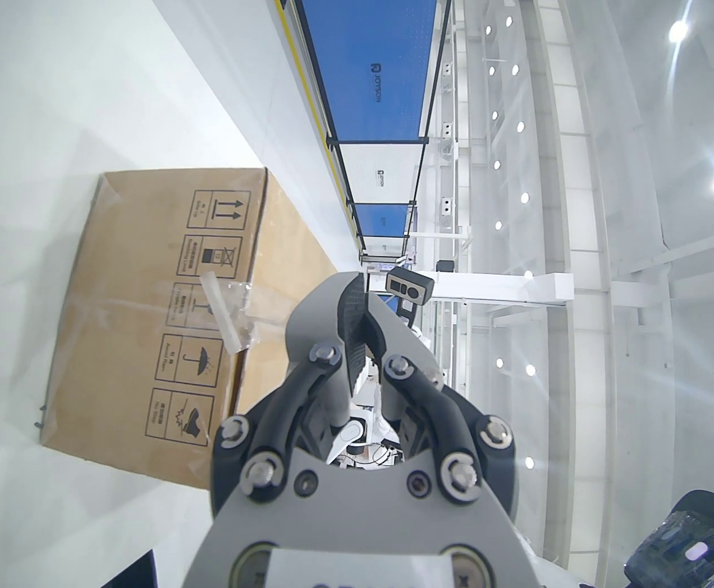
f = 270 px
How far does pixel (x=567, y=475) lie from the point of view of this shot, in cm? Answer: 480.2 cm
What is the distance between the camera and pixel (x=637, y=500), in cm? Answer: 376.2 cm
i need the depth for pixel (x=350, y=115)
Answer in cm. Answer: 264.4 cm
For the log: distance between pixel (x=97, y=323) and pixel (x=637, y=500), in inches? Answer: 272.8 in
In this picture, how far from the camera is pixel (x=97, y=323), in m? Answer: 0.201 m
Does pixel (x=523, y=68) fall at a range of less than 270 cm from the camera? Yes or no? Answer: no
